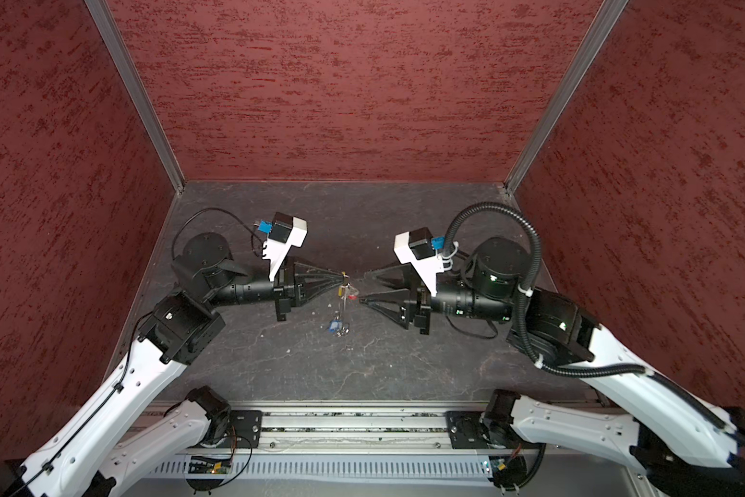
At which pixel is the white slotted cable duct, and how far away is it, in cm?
(158, 470), 55.6 cm
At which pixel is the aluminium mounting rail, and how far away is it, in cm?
(289, 430), 76.7 cm
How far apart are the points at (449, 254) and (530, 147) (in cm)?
88.1
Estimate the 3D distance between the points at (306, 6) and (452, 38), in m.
0.37
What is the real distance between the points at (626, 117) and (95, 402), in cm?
112.4
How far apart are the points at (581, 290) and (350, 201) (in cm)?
70.6
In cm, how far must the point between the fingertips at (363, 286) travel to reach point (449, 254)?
14.6
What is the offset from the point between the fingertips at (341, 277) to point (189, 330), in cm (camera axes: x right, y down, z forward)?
-19.8, 5.4, -8.3
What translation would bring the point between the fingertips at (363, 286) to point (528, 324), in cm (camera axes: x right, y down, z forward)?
19.8, 2.7, -9.9
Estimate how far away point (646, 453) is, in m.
0.46
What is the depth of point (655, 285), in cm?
72.2
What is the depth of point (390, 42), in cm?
88.2
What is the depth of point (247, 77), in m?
0.96
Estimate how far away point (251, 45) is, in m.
0.89
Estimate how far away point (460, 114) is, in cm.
105.2
